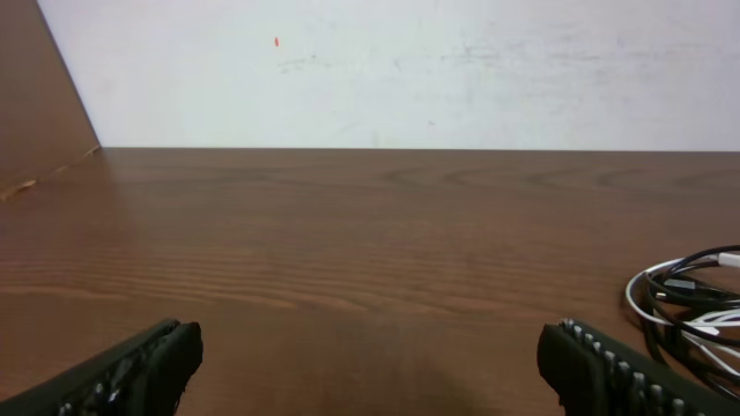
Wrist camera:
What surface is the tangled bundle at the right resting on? A brown wood-grain surface
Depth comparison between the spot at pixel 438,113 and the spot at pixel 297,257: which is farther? The spot at pixel 438,113.
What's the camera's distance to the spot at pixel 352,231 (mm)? 422 millimetres.
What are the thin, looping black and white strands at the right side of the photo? A bundle of cables
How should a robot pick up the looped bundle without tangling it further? Grip several loops together and lift slowly
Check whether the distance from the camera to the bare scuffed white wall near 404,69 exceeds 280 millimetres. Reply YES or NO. YES.
